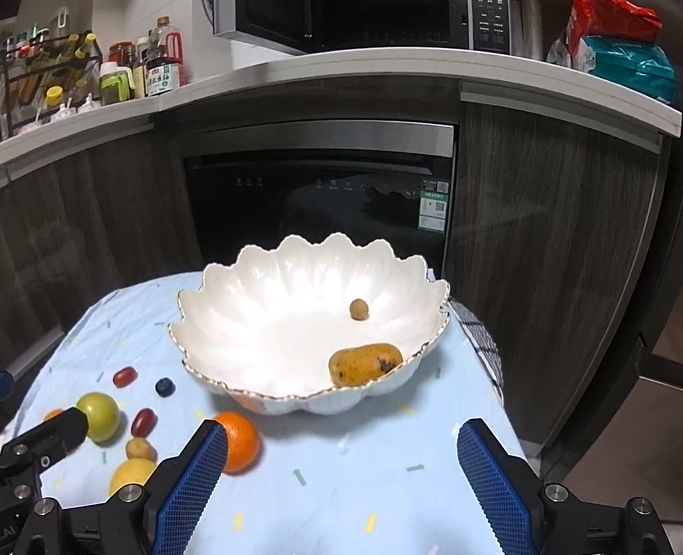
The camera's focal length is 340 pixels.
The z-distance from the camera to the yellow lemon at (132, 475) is 171 mm.
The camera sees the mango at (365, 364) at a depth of 269 mm.
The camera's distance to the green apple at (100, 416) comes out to 230 mm.
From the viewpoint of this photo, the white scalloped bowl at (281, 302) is 427 mm away.
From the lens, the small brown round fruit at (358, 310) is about 390 mm away.
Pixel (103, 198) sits 565 mm from the camera.
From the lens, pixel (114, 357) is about 346 mm away.
